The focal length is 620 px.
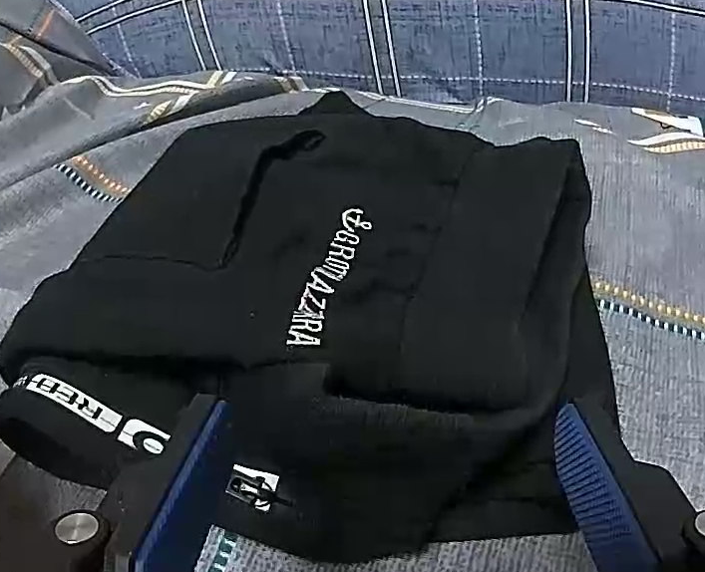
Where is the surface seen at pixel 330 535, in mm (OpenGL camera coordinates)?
(-6, -66, -153)

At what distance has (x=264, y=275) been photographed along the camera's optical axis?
174mm

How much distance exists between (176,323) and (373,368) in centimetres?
5.5

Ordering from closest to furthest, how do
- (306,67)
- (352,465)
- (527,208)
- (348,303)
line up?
(352,465), (348,303), (527,208), (306,67)

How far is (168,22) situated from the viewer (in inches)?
18.48

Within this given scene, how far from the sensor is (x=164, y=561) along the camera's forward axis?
3.16 inches

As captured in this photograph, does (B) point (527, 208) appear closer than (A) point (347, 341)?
No

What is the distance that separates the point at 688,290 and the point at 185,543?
0.222m

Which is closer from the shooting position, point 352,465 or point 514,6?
point 352,465

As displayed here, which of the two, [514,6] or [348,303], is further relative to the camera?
[514,6]

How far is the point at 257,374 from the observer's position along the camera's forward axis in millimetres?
146

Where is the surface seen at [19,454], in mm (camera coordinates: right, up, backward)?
(-105, -54, -167)

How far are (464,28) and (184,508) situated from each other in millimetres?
424

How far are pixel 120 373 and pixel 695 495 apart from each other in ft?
0.573

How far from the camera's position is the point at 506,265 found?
18.5 centimetres

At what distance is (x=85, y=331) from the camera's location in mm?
165

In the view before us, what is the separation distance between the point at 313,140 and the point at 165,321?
9.6 cm

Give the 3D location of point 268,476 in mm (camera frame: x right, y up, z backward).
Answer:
(-23, -51, -157)

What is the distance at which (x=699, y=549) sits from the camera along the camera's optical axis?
0.229 ft

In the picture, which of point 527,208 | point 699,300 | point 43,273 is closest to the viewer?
point 527,208

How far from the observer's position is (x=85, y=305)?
173 mm

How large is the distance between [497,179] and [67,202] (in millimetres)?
219

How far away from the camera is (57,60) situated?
0.449 metres
